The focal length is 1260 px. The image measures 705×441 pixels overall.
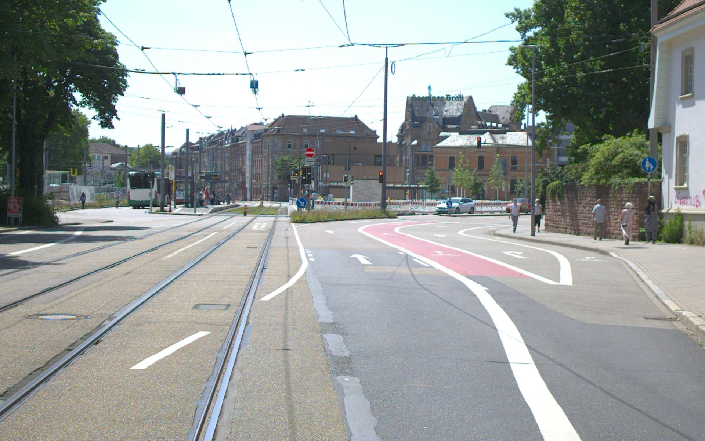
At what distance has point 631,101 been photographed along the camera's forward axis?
59.5 meters

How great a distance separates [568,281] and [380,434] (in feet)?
60.9

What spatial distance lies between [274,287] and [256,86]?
28441mm

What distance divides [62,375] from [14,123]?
49.3 metres

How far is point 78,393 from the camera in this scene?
930 cm

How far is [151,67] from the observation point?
49264 mm

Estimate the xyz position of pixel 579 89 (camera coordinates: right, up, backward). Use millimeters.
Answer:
(10996, 5993, -60258)

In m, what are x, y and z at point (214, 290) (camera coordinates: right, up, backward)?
(-2.05, -1.11, -18.98)

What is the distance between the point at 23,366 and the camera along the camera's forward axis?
10.5 m

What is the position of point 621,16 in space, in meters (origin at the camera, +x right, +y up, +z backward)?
(12.67, 9.26, -58.79)

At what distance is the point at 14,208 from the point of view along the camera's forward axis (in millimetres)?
56378

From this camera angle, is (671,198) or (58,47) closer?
(58,47)

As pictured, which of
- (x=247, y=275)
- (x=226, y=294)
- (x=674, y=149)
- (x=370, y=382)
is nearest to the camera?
(x=370, y=382)

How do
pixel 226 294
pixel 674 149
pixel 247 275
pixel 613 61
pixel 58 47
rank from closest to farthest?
pixel 226 294, pixel 247 275, pixel 58 47, pixel 674 149, pixel 613 61

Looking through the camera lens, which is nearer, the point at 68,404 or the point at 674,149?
the point at 68,404

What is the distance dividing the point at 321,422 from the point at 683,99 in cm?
4106

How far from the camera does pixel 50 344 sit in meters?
11.9

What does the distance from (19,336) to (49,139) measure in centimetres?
4815

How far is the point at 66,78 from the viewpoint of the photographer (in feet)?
188

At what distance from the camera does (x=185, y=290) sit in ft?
62.2

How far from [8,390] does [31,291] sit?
877cm

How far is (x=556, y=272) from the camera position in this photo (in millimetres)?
28665

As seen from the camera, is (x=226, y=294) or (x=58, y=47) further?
(x=58, y=47)
